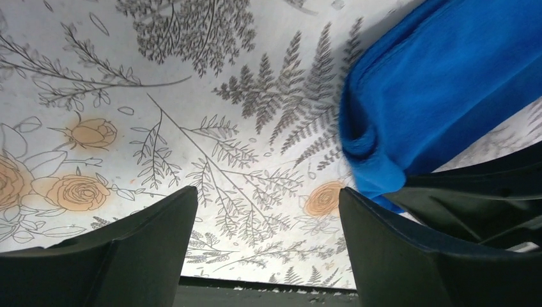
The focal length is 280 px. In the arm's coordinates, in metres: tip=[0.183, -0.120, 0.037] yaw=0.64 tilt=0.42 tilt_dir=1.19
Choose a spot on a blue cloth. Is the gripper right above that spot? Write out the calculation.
Blue cloth: at (445, 78)
Going straight down, the gripper lands at: (247, 153)
Offset right in the picture ≈ 0.135 m
Offset up in the picture ≈ 0.038 m
Picture right, in the arm's axes = (cos(yaw), sin(yaw)) = (cos(0.64), sin(0.64)) = (0.802, 0.597)
Picture up, in the arm's axes = (-sin(yaw), cos(yaw)) = (-0.597, 0.802)
Move = offset right × picture right + offset up × picture up = 0.135 × (0.802, 0.597) + 0.038 × (-0.597, 0.802) = (0.086, 0.111) m
New position = tip + move = (0.183, -0.120) + (0.086, 0.111) = (0.269, -0.009) m
Distance to move = √(0.086² + 0.111²) = 0.140 m
Lined up (within 0.02 m)? 0.140 ≥ 0.02, so no
